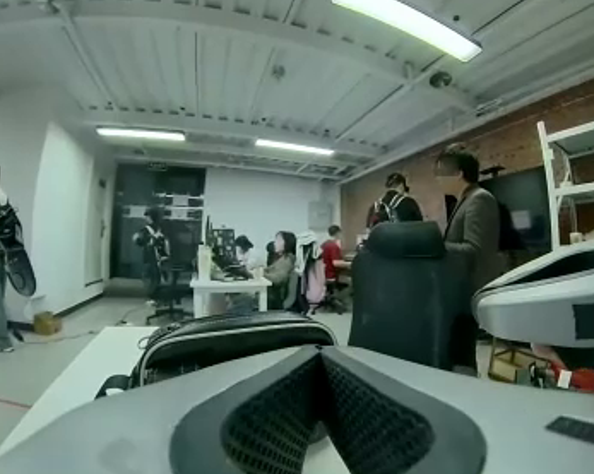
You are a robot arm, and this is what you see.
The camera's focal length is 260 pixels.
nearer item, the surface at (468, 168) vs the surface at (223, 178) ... surface at (468, 168)
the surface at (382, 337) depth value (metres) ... 1.0
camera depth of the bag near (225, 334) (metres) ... 0.3
